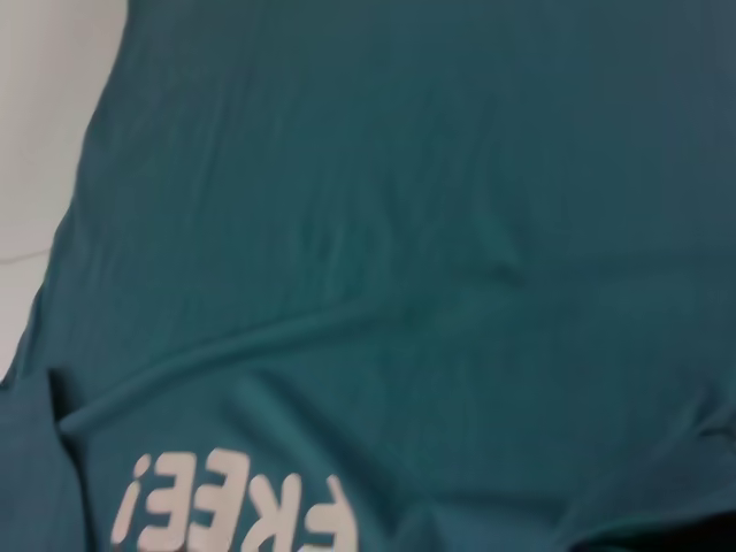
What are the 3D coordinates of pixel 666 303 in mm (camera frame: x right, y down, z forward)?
(120, 10, 289)

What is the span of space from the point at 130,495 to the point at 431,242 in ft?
0.755

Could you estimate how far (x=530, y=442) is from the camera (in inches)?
11.62

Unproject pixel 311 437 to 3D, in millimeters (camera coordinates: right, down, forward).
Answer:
(-32, 81, 356)

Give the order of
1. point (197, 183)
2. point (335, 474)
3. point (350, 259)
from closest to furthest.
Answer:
point (335, 474), point (350, 259), point (197, 183)

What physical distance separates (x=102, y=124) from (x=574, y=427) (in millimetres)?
500

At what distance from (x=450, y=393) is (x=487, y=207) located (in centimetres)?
9.9

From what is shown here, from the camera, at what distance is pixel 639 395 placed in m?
0.280

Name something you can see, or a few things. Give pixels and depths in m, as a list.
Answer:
- shirt (403, 230): 0.382 m

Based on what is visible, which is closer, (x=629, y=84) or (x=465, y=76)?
(x=629, y=84)

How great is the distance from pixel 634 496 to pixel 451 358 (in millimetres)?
101

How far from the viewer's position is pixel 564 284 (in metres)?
0.317

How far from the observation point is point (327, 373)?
1.211 feet

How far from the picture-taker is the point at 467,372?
0.325 meters

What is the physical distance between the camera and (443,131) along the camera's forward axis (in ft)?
1.302

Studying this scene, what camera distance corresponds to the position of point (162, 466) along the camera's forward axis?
406 millimetres

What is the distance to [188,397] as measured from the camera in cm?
41.8

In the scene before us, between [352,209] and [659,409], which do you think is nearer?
[659,409]
